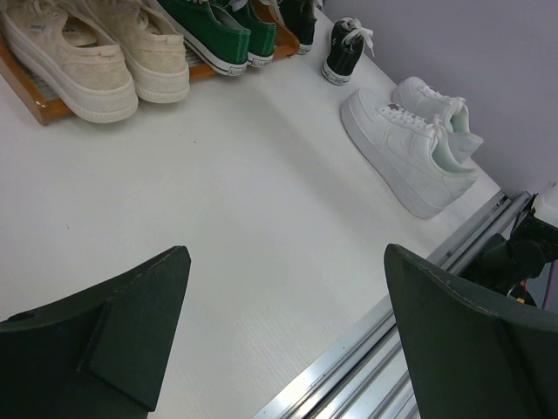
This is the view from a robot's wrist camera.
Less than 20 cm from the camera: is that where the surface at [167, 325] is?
Yes.
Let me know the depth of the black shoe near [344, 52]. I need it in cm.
68 cm.
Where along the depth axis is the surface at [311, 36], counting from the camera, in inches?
28 in.
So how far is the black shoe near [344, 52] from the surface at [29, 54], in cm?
53 cm.
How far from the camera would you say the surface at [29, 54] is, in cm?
41 cm.
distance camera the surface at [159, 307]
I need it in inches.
5 in.
